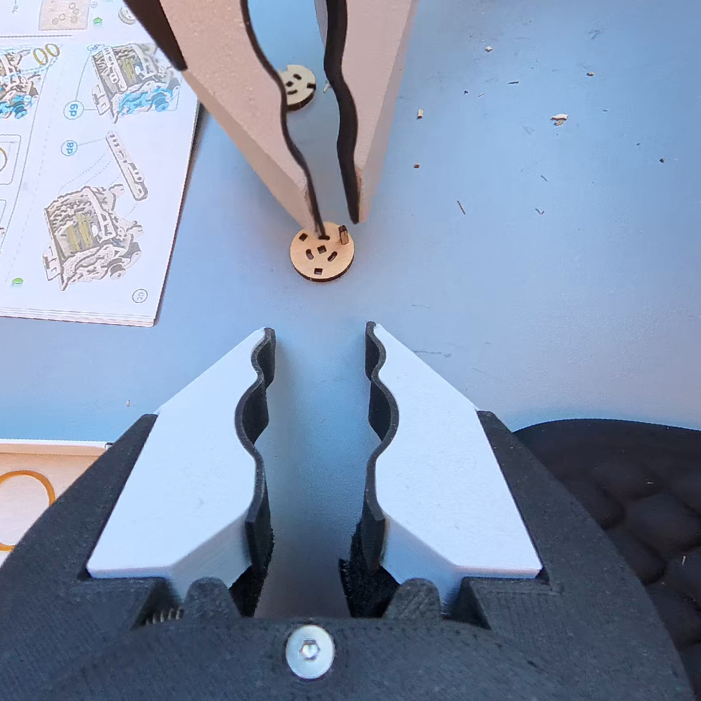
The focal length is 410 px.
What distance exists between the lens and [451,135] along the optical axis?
0.609 feet

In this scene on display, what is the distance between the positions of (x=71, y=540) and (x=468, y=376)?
0.127 meters

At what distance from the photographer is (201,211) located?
17.7cm

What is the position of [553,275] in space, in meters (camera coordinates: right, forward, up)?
(0.077, 0.163, 0.028)

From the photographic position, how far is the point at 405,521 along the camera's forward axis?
0.069m

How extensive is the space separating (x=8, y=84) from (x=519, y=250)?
0.837 ft

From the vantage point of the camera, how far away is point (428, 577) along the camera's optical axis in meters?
0.065

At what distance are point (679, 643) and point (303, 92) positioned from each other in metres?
0.237

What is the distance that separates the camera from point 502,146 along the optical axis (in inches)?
7.20

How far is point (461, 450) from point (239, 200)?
0.480 ft

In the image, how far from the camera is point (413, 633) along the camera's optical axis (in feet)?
0.167

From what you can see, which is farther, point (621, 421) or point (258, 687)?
point (621, 421)

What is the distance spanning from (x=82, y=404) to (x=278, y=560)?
0.314 ft

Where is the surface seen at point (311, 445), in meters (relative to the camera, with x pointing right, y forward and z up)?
(-0.014, 0.144, -0.034)

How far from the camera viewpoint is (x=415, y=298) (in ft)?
0.530

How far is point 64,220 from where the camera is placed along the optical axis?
17.7 cm

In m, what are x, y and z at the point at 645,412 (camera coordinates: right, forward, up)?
(0.100, 0.146, -0.021)

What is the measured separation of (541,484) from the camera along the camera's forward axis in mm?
78

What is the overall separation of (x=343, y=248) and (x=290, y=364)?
5.2 cm
